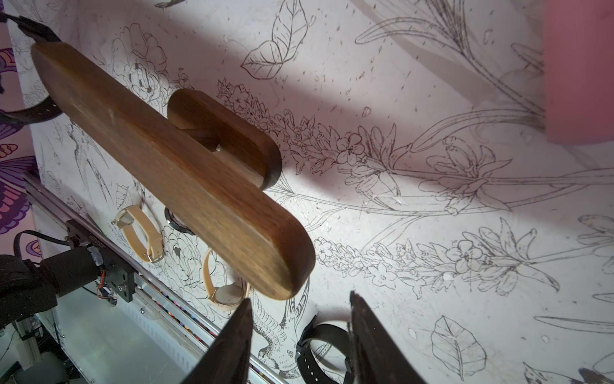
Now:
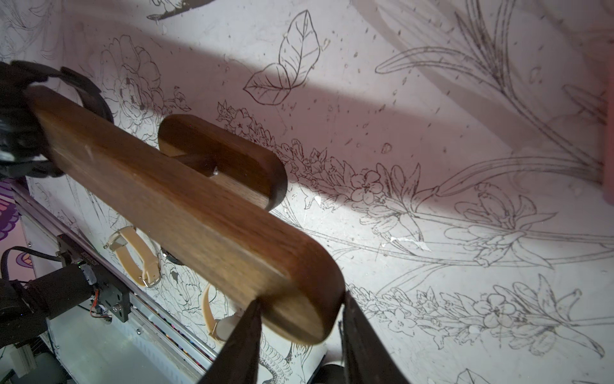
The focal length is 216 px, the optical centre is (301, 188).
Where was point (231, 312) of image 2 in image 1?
[229, 282]
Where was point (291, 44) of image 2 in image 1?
[282, 22]
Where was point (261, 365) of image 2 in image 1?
[257, 334]
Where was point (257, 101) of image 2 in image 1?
[253, 76]
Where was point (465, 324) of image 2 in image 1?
[440, 272]
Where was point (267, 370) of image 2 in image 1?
[263, 338]
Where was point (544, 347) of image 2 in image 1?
[508, 287]
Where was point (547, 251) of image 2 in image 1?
[506, 195]
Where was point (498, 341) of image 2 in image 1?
[468, 286]
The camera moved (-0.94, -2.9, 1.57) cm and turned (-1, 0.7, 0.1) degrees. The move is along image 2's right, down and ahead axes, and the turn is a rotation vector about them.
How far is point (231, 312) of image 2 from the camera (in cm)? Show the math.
In image 1: (229, 282)
Lens distortion: small, but non-square pixels can throw off triangulation
Depth ≈ 24.4 cm
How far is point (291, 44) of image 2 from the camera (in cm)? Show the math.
In image 1: (282, 22)
Lens distortion: small, but non-square pixels can throw off triangulation
Depth ≈ 14.3 cm
